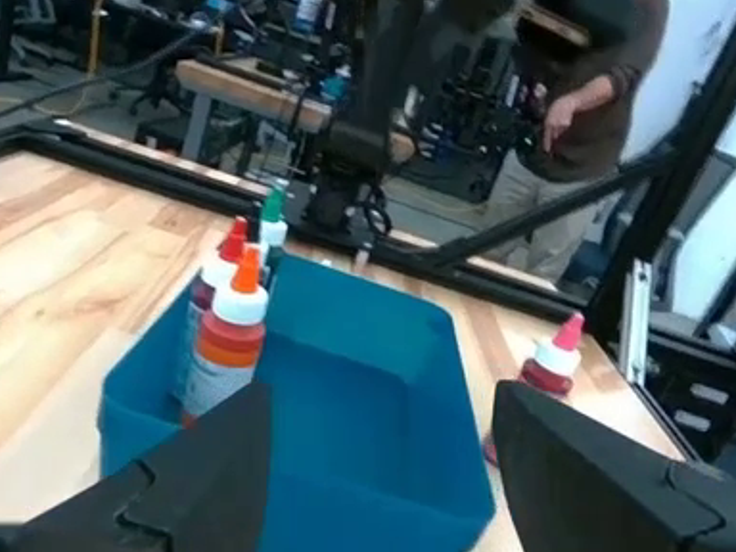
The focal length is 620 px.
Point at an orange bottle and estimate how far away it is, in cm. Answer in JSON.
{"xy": [232, 326], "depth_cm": 32.6}
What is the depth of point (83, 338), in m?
0.420
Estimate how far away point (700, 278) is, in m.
3.394
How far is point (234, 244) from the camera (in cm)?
34.9
